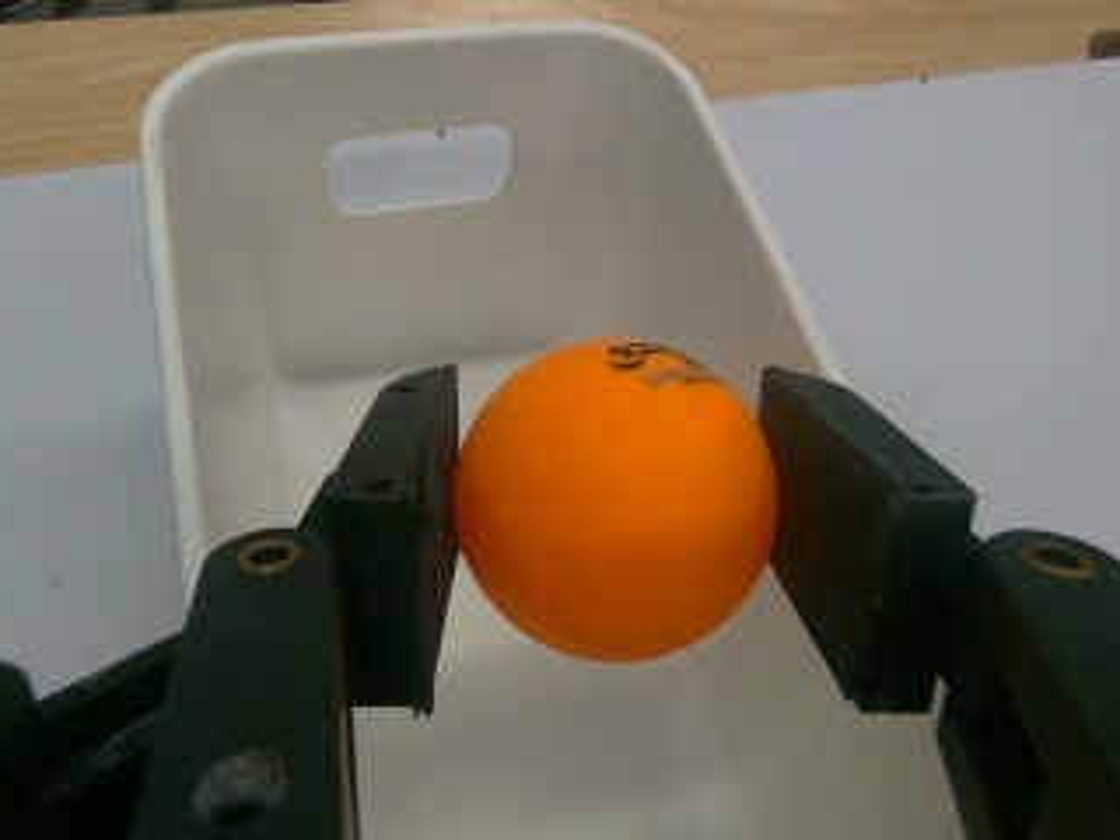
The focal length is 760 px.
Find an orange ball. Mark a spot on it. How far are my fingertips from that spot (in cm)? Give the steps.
Where the fingertips would meet: at (601, 463), depth ≈ 11.2 cm
Orange ball: at (614, 502), depth ≈ 8.4 cm
Forward = object depth − fingertip depth = 8.4 − 11.2 = -2.8 cm
Right of the fingertips ≈ -0.1 cm
Down from the fingertips ≈ 0.3 cm
Total distance = √(forward² + right² + down²) = √((-2.8)² + (-0.1)² + 0.3²) = 2.8 cm
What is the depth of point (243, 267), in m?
0.17
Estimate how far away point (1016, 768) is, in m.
0.06
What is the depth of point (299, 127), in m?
0.15
